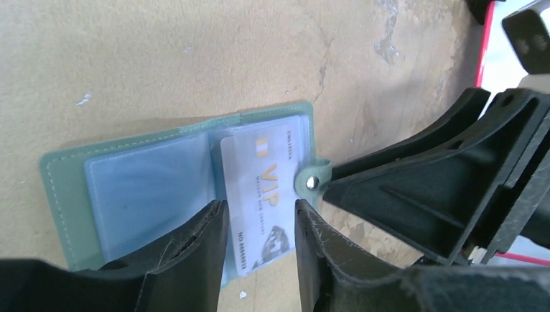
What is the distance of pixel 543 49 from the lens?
17.5 cm

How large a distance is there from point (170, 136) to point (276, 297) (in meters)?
0.146

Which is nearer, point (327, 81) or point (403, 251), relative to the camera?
point (327, 81)

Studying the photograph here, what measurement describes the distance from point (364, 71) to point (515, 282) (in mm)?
240

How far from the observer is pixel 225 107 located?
0.178 meters

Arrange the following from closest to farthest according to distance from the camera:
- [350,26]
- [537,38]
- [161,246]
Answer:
[161,246], [537,38], [350,26]

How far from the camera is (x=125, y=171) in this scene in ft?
0.485

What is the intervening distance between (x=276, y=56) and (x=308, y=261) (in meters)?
0.140

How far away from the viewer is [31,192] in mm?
128

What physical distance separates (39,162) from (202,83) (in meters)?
0.082

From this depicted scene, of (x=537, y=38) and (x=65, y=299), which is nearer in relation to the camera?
(x=65, y=299)

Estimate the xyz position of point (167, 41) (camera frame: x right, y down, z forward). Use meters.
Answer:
(-0.053, -0.057, 0.152)

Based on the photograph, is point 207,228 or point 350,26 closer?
point 207,228

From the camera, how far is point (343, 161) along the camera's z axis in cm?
25.3

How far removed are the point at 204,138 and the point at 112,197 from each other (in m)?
0.054

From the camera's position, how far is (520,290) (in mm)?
31

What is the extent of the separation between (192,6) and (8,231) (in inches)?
5.14

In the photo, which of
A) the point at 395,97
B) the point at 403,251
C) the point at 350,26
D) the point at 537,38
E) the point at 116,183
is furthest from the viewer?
the point at 403,251

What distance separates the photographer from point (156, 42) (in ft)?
0.489

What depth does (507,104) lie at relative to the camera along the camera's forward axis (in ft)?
0.520

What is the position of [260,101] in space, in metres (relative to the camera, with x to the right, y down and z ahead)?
(-0.009, -0.034, 0.193)

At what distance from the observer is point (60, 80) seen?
12.8 cm

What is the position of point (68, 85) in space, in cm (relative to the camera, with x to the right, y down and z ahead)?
(-8.8, -3.0, 13.0)
